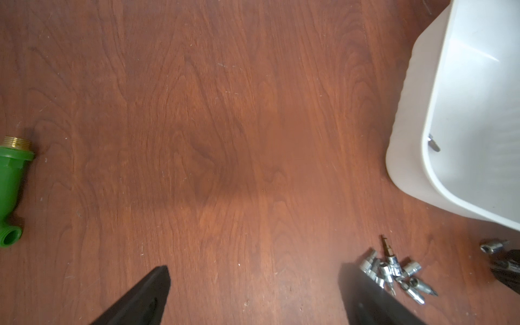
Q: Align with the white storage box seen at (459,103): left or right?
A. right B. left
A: A.
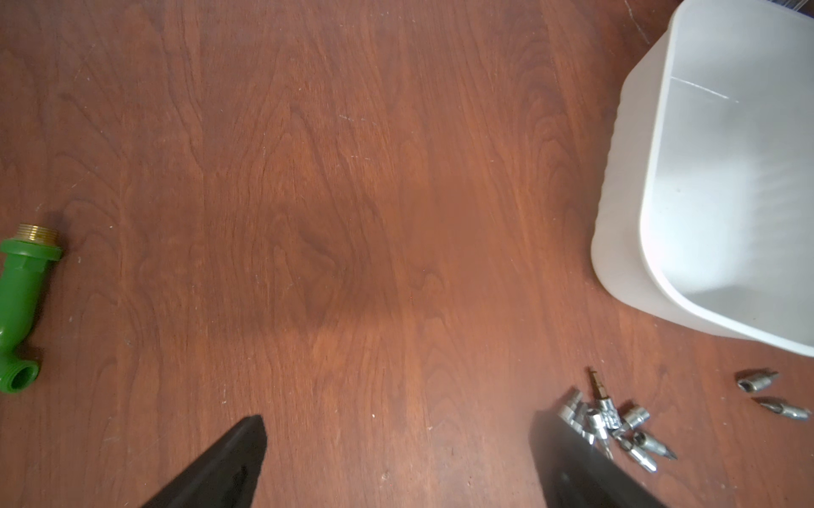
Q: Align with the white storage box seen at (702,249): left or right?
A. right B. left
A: A.
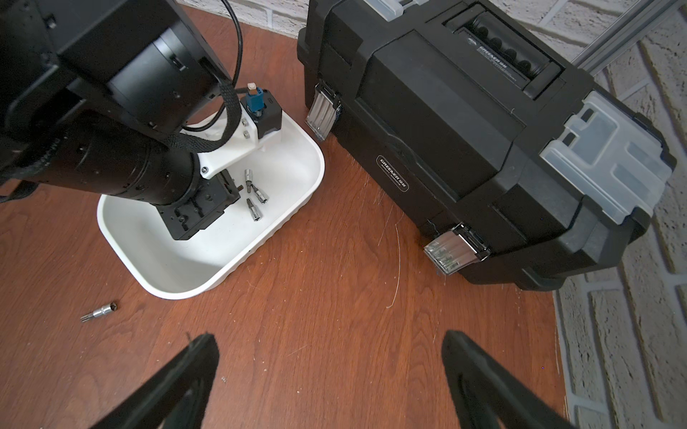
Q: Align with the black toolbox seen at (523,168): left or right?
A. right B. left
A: A.
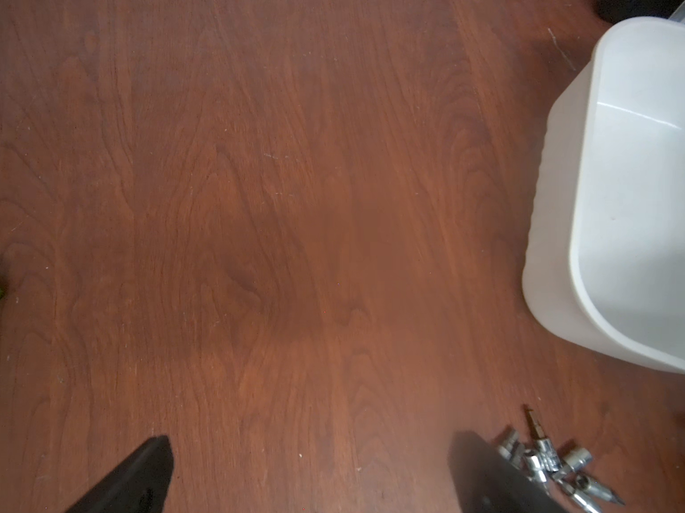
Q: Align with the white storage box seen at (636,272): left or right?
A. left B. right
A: B.
